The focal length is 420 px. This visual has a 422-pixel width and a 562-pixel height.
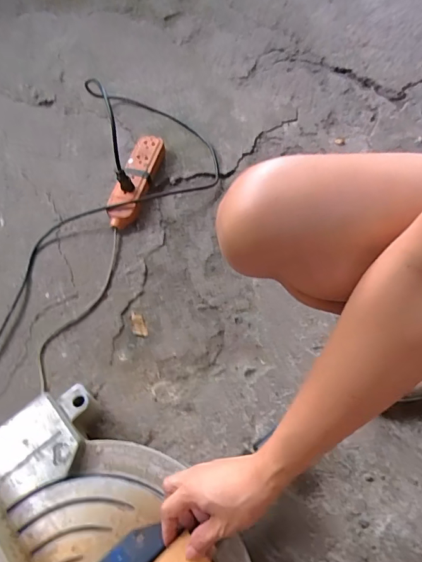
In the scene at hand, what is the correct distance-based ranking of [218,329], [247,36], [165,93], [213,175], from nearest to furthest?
[218,329], [213,175], [165,93], [247,36]

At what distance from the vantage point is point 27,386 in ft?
2.10

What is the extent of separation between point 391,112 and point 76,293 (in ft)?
2.46

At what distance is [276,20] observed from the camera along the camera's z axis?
3.404ft

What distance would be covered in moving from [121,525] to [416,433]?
41.2cm

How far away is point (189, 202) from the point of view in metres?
0.80

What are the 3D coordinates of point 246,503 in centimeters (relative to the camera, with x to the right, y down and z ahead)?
(3.4, 21.3, 41.2)

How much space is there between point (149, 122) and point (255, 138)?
0.23 meters

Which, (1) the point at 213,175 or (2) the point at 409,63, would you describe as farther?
(2) the point at 409,63

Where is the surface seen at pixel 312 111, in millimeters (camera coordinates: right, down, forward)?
(217, -363, 896)

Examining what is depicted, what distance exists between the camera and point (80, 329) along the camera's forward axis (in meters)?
0.68

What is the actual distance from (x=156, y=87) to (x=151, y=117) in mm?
101

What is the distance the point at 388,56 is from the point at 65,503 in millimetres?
1083

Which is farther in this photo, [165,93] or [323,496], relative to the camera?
[165,93]

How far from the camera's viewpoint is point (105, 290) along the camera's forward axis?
709 mm

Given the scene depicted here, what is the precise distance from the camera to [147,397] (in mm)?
633

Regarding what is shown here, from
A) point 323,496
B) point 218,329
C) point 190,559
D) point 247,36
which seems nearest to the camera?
point 190,559

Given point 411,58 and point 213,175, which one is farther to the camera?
point 411,58

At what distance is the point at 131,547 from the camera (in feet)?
1.56

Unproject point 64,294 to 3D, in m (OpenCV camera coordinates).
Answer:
(-0.245, 0.023, 0.698)

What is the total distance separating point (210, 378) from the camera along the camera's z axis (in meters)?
0.65

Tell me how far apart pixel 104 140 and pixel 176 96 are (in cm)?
19.8

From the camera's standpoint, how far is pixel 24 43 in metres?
1.04
